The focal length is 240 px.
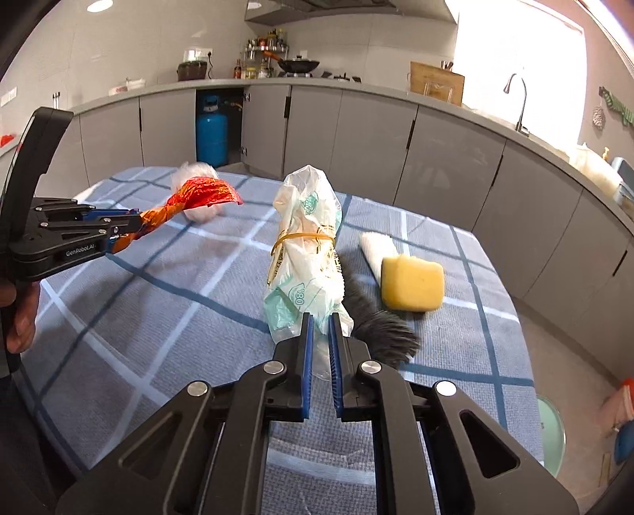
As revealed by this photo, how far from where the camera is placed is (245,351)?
192 millimetres

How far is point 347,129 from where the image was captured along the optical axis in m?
1.179

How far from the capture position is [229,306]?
226 millimetres

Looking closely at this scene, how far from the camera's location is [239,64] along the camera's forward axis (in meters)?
1.634

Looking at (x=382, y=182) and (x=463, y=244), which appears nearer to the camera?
(x=463, y=244)

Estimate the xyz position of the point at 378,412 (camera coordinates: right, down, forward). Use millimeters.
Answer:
(18, 45, 61)

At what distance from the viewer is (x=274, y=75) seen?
1.720m

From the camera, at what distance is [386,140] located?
1077 millimetres

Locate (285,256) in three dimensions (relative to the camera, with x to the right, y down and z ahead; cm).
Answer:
(-2.2, -0.2, 16.1)

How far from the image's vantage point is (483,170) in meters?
0.834

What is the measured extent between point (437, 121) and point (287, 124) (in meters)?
0.947

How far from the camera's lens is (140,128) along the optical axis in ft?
3.358

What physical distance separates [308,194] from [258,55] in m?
2.462

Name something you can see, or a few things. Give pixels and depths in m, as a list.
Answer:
- white roll (377, 248): 0.302 m
- white-and-green plastic bag (305, 254): 0.157 m

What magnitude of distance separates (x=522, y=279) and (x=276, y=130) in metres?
1.712

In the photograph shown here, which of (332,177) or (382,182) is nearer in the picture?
(382,182)

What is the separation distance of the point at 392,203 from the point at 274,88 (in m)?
1.093

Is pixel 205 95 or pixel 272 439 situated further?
pixel 205 95
